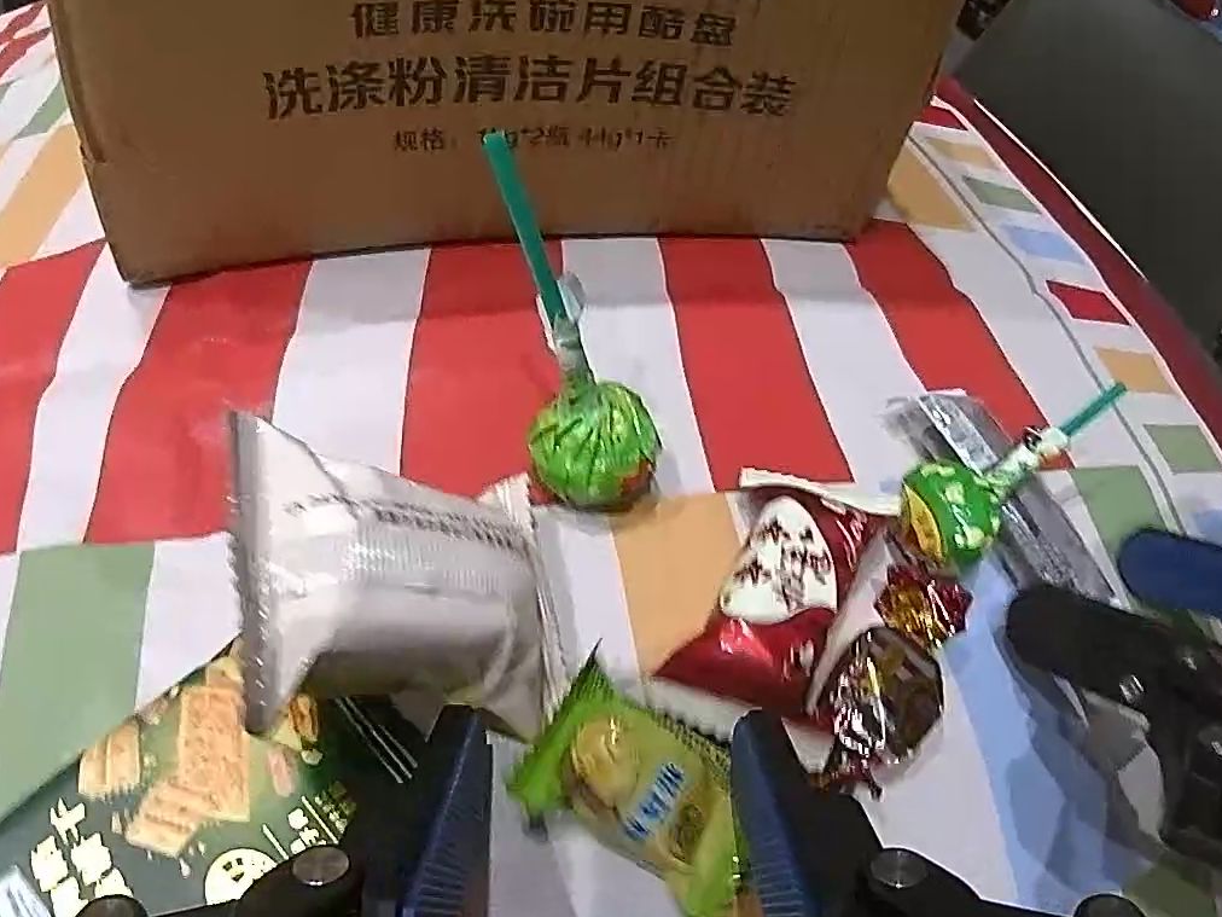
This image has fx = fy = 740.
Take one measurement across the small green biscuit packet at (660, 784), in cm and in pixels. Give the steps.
Actual size ≈ 2.5 cm
Edge pixels: (616, 852), (697, 730)
Apparent size = √((697 − 616)² + (852 − 730)²) = 146 px
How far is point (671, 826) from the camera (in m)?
0.11
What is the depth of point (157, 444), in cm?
14.7
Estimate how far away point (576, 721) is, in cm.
11.6
